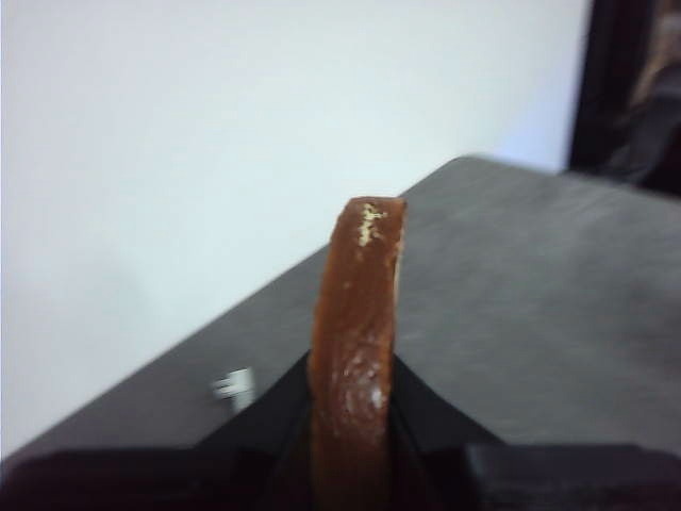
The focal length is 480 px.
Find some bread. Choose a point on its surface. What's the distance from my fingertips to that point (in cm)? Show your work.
Where the fingertips would meet: pixel (348, 353), depth: about 13.3 cm
Bread: pixel (355, 319), depth: about 9.2 cm
Ahead = object depth - fingertip depth = 9.2 - 13.3 = -4.1 cm
Right of the fingertips: about 0.2 cm
Down from the fingertips: about -1.5 cm
Distance = sqrt(ahead^2 + right^2 + down^2) = sqrt((-4.1)^2 + 0.2^2 + (-1.5)^2) = 4.4 cm
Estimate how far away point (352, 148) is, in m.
0.871
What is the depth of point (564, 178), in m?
0.994
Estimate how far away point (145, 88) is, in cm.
56.7
